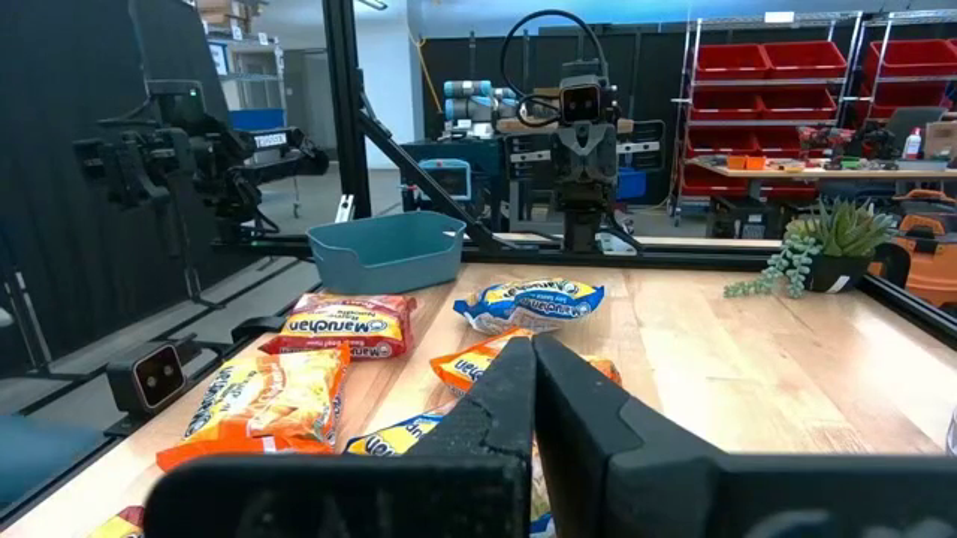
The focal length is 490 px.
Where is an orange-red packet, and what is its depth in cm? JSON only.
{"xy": [361, 320], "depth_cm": 48.7}
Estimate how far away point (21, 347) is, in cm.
204.6
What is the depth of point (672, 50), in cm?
378.7
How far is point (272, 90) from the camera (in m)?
3.831
